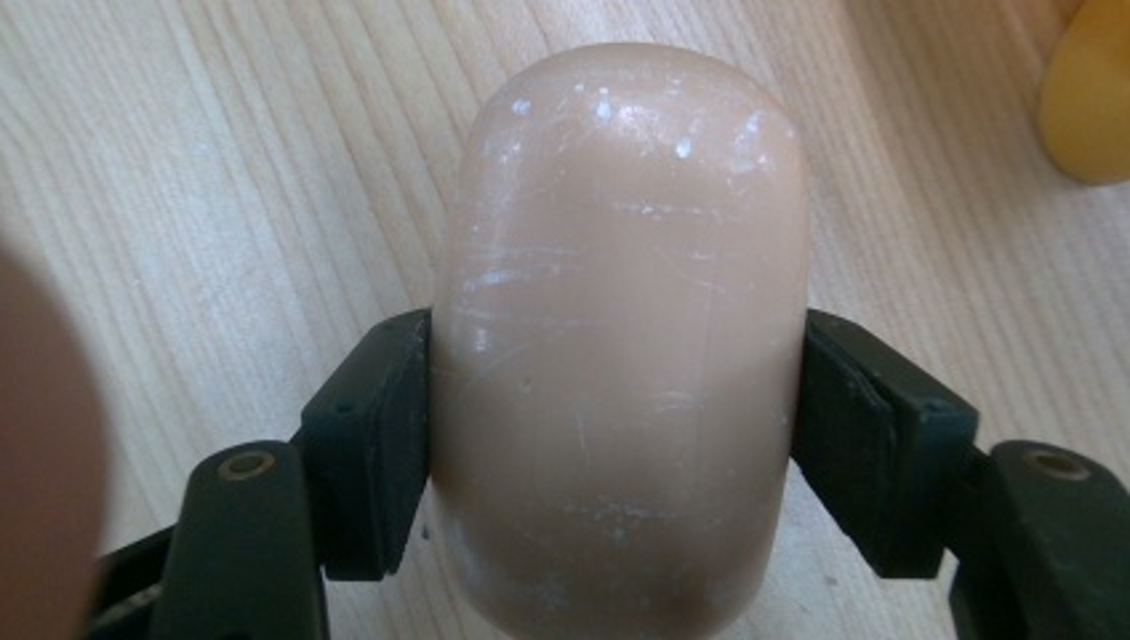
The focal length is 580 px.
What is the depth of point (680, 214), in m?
0.074
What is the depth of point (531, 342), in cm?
7.6
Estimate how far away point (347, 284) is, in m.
0.113
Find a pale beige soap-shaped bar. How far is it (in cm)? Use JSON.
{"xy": [622, 294], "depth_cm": 7.4}
